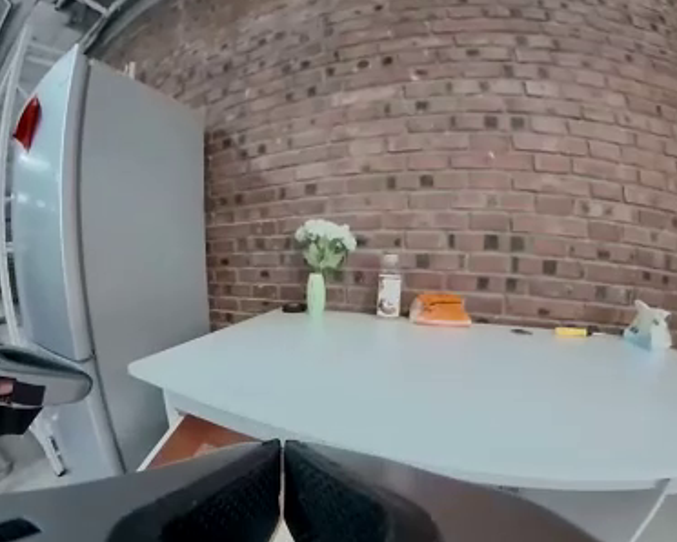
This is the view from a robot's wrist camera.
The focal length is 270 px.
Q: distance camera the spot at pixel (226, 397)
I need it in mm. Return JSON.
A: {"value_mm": 308}
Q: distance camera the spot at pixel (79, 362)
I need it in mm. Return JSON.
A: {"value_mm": 460}
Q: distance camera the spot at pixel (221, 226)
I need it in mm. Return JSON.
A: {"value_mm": 1014}
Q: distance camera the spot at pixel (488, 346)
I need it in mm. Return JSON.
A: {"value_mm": 552}
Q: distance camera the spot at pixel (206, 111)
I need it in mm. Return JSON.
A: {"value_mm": 1005}
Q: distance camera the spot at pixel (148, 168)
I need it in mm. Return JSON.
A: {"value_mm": 690}
